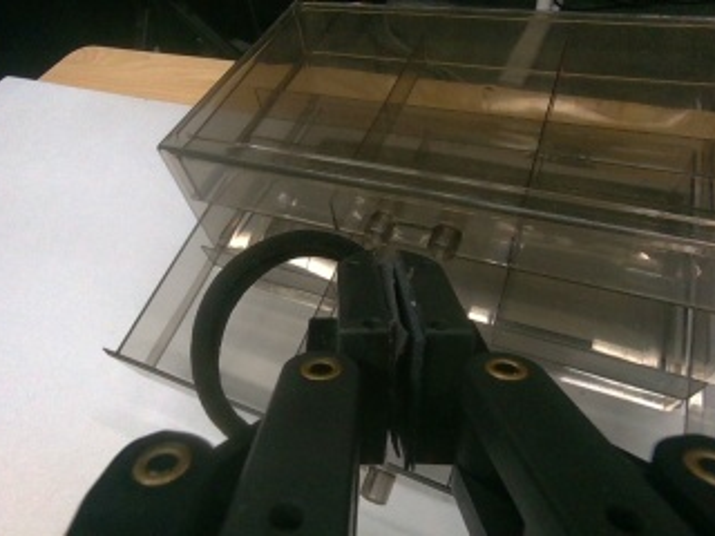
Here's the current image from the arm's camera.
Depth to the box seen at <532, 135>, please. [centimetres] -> roughly 26.6 cm
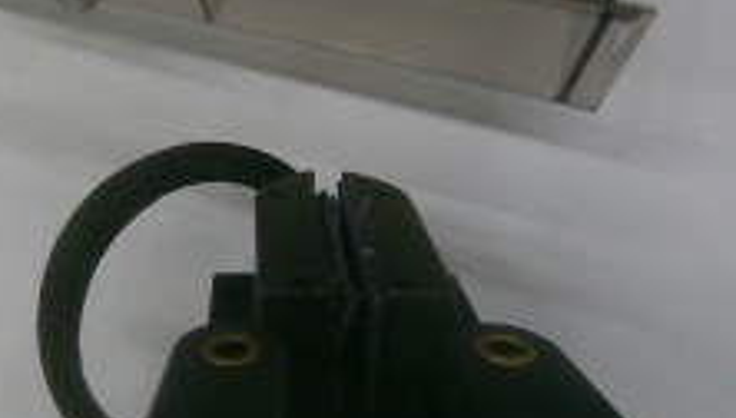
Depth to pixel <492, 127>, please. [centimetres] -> roughly 17.8 cm
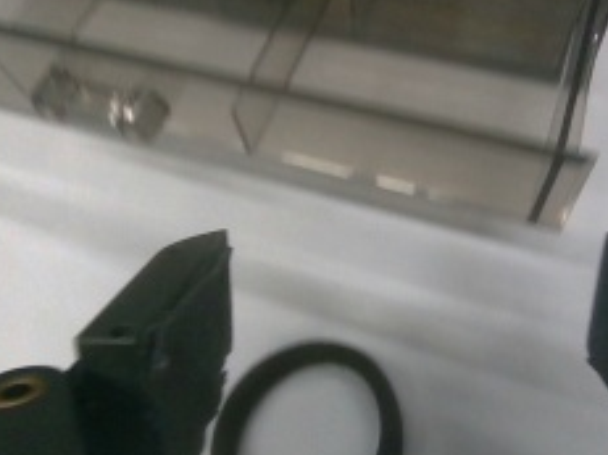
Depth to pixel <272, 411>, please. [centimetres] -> roughly 14.5 cm
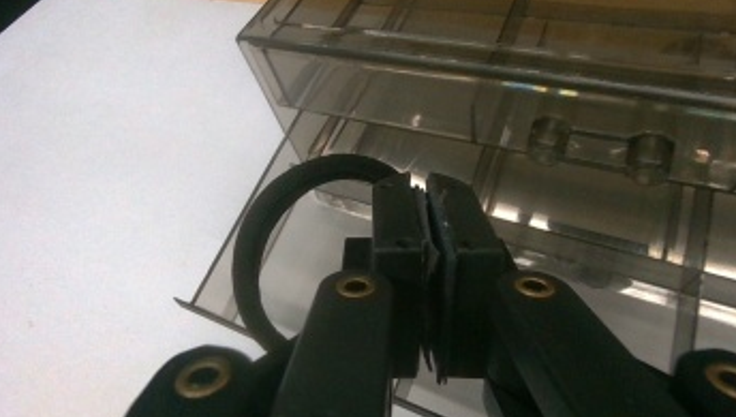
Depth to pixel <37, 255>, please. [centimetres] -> roughly 26.6 cm
